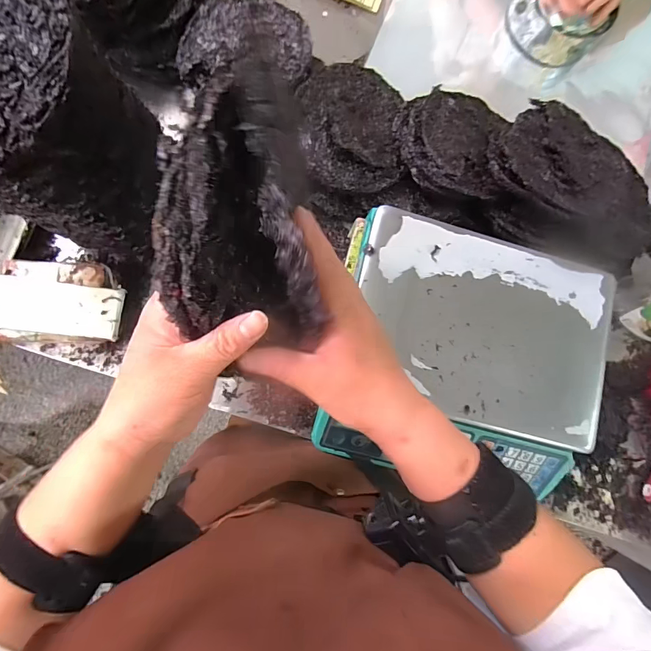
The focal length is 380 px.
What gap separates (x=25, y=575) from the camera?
0.657ft

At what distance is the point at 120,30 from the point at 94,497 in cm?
68.8

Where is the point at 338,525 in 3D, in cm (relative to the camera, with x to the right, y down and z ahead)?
(1.0, 14.9, 28.0)

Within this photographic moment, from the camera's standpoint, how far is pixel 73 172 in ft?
1.192

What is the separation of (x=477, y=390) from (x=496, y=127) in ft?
1.558

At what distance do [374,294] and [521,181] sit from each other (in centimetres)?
32.7

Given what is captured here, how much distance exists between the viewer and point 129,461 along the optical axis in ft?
0.686

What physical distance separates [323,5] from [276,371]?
0.799 metres

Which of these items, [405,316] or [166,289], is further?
[405,316]

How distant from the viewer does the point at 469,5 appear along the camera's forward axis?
0.894m

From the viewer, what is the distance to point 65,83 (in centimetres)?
30.6

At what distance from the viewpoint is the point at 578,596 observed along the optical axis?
0.241 m

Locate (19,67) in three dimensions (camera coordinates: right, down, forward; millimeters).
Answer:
(-249, -210, 306)

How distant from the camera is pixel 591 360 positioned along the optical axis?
0.485m

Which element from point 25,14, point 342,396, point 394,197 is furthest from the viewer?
point 394,197

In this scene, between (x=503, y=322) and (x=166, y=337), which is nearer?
(x=166, y=337)

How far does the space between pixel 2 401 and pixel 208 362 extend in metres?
1.362

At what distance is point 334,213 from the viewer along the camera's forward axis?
65.0 centimetres

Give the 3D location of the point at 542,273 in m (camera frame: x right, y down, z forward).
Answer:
(0.279, -0.066, 0.484)

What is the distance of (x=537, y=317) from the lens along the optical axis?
1.569 feet

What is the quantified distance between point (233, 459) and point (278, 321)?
0.863 feet

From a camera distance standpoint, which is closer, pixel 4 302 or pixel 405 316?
pixel 405 316

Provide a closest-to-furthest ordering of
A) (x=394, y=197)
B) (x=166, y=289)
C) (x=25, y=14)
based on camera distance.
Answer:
(x=166, y=289) → (x=25, y=14) → (x=394, y=197)
